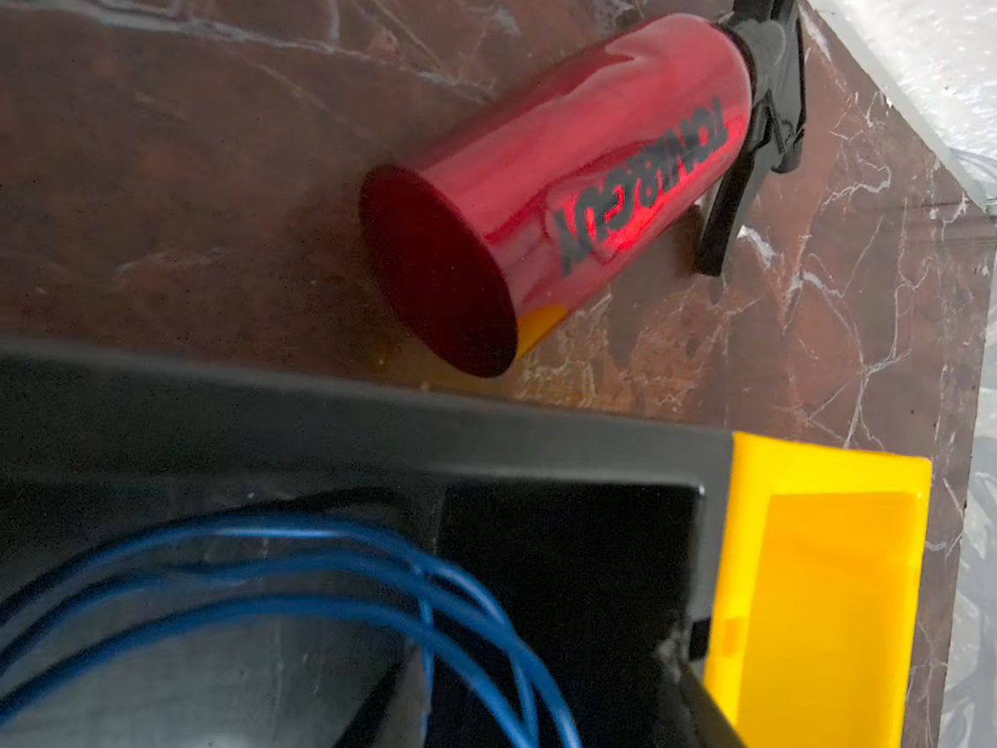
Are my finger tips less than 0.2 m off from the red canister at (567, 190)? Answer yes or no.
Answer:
Yes.
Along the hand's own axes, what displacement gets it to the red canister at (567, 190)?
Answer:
Right: 0.007 m / up: 0.064 m / forward: 0.059 m.
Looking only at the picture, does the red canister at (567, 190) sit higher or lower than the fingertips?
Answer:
Higher.
